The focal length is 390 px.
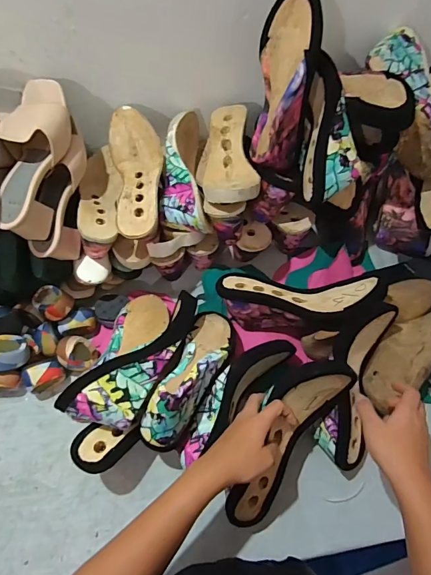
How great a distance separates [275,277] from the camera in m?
0.710

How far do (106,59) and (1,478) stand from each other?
64.0cm

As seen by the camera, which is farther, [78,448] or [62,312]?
[62,312]

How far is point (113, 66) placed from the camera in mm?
606

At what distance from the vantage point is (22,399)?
0.605 meters

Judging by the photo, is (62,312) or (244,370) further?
(62,312)

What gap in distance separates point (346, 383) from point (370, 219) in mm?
362

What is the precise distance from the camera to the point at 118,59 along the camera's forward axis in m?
0.603

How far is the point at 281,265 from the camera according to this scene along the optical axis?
0.726 metres

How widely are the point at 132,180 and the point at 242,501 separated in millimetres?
478

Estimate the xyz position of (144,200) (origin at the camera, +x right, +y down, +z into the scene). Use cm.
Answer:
(-10.4, -12.7, 57.4)

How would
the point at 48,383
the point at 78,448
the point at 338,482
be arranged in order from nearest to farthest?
1. the point at 78,448
2. the point at 338,482
3. the point at 48,383

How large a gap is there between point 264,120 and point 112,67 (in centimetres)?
24.9

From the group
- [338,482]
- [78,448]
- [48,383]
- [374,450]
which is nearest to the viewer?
[374,450]

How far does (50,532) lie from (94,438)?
6.23 inches

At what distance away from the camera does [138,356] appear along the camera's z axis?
51.9 cm

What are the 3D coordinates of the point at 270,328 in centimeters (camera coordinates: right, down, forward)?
(8.9, 6.8, 62.6)

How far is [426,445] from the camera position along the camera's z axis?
41.5 centimetres

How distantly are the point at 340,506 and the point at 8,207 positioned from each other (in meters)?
0.611

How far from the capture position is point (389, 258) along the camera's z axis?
711mm

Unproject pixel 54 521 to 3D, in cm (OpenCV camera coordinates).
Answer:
(-22.5, 32.8, 51.8)

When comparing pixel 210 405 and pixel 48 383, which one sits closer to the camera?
pixel 210 405

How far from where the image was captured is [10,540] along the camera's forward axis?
1.660 ft
